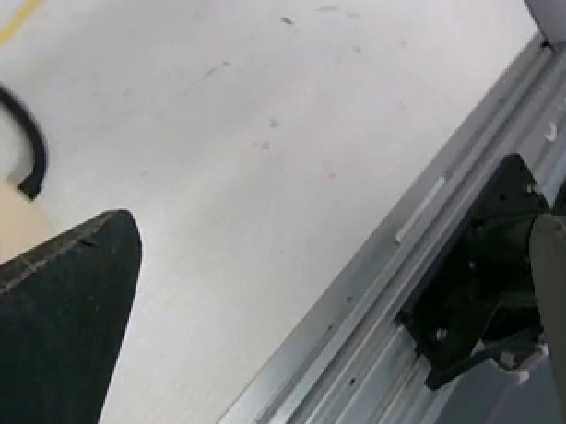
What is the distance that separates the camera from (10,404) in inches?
4.14

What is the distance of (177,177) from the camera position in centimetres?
42.1

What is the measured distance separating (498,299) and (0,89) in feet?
1.183

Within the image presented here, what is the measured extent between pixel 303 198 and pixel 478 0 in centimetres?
27.6

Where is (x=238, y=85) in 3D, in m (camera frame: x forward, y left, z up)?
(0.452, 0.027, 0.079)

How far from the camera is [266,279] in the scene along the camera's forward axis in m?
0.451

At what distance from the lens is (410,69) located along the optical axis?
1.806ft

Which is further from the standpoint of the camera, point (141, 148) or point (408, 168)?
point (408, 168)

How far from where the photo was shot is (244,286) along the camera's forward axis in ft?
1.446

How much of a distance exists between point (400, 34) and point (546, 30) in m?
0.268

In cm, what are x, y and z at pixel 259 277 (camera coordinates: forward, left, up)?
(44.8, 1.3, -3.9)

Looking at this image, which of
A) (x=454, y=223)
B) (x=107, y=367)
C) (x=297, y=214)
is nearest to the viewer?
(x=107, y=367)

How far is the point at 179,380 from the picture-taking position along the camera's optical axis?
0.410 meters

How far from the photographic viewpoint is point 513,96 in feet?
2.105

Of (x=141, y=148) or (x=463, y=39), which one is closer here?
(x=141, y=148)

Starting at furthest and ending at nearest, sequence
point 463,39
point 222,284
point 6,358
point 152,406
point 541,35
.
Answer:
point 541,35 > point 463,39 > point 222,284 > point 152,406 > point 6,358

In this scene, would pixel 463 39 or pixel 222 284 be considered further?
pixel 463 39

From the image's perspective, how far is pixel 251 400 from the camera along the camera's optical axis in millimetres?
439

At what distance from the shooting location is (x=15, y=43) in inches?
14.69

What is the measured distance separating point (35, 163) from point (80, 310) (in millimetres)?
257

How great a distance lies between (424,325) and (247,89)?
21.1cm

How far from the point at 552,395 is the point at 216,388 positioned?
13.30 inches

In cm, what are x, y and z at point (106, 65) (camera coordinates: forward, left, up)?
(40.1, 9.6, 8.0)
